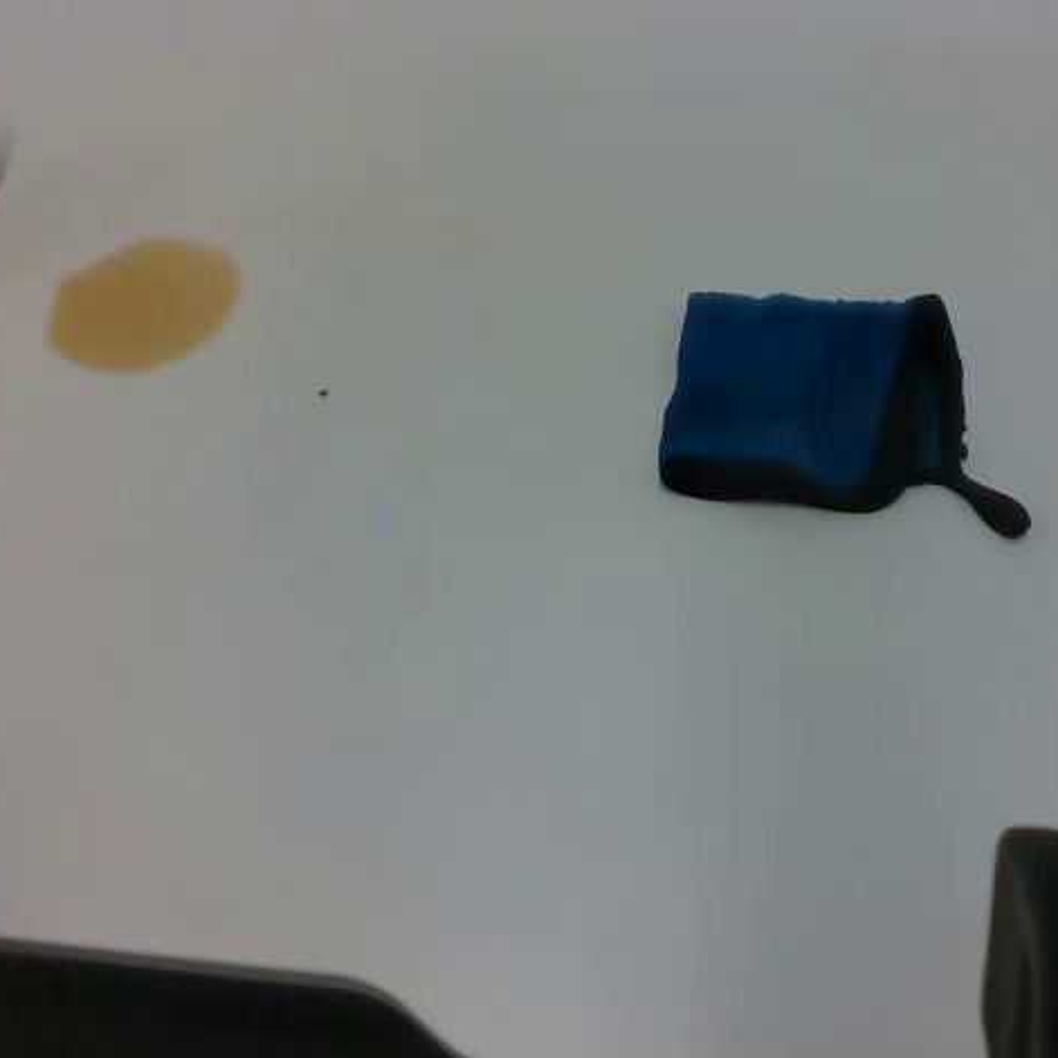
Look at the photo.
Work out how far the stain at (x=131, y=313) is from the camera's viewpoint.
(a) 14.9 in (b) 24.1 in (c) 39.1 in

b

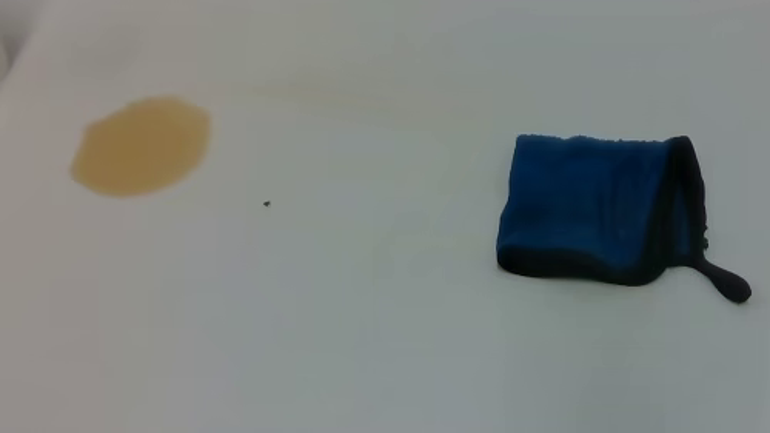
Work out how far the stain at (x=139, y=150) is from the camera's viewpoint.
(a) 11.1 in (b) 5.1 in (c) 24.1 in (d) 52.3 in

c

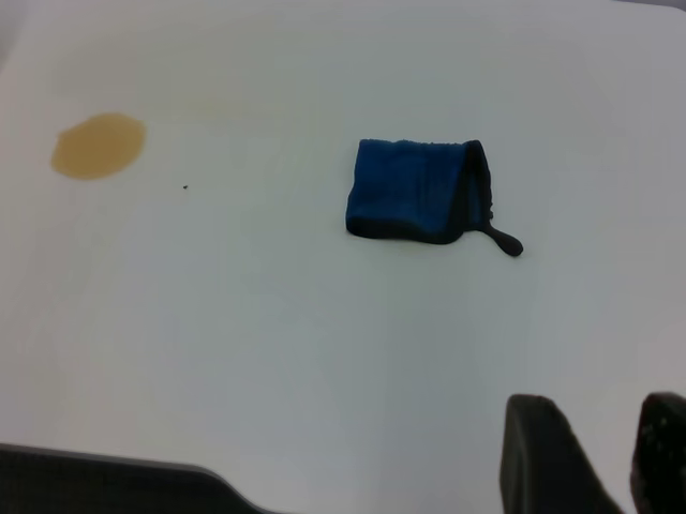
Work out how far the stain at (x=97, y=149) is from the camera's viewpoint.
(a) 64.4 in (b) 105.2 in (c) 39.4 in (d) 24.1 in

d

